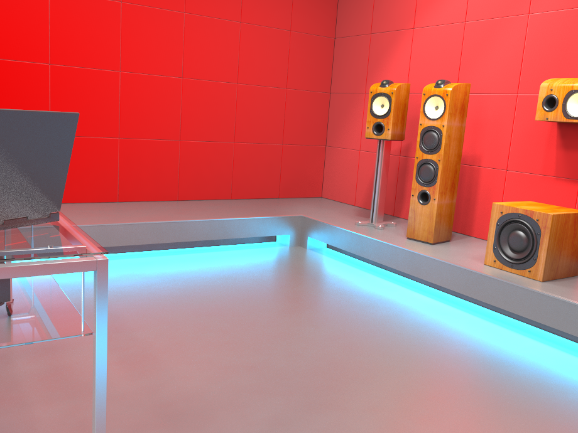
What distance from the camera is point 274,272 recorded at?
363 centimetres

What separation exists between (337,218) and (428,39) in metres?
1.53

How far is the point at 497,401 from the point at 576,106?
72.9 inches

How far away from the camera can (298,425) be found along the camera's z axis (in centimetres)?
184

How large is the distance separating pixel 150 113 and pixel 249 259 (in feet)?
4.78

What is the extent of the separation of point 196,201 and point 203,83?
0.97m

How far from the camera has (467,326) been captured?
2.90 meters

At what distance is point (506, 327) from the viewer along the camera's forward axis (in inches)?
115

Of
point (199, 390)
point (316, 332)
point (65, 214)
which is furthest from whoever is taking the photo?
point (65, 214)

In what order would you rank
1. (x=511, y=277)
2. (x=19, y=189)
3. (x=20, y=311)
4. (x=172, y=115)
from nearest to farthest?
(x=19, y=189) → (x=20, y=311) → (x=511, y=277) → (x=172, y=115)

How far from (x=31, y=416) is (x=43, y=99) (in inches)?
109

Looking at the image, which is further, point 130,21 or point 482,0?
point 130,21

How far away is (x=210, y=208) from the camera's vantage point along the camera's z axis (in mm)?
4378

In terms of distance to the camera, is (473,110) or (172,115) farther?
(172,115)

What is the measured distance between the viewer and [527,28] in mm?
3591

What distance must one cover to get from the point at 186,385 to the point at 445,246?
212 cm

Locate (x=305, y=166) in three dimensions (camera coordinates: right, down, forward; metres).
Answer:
(0.15, -0.47, 5.29)

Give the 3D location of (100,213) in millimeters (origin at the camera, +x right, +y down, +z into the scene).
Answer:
(-1314, -20, 3856)

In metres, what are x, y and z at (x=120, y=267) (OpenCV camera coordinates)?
(-1.05, 0.32, 3.48)

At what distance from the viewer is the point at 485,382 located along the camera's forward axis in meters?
2.27

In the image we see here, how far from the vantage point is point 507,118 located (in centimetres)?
373

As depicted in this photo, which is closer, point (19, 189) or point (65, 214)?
point (19, 189)

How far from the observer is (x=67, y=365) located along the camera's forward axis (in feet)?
7.00
